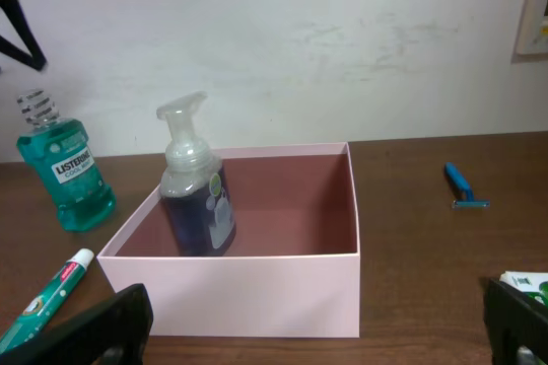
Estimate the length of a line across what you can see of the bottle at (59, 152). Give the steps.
Actual span ≈ 17.6 cm
Edges: (26, 93), (98, 222)
Span in pixels = sqrt((98 - 26)^2 + (222 - 93)^2) = 148 px
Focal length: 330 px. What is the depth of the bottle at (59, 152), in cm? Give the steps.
Depth = focal length * actual span / span in pixels = 330 * 17.6 / 148 = 39.2 cm
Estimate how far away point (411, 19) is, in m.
0.520
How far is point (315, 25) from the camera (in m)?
0.527
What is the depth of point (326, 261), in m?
0.219
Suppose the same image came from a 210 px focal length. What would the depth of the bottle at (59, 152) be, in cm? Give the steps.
Depth = focal length * actual span / span in pixels = 210 * 17.6 / 148 = 25.0 cm
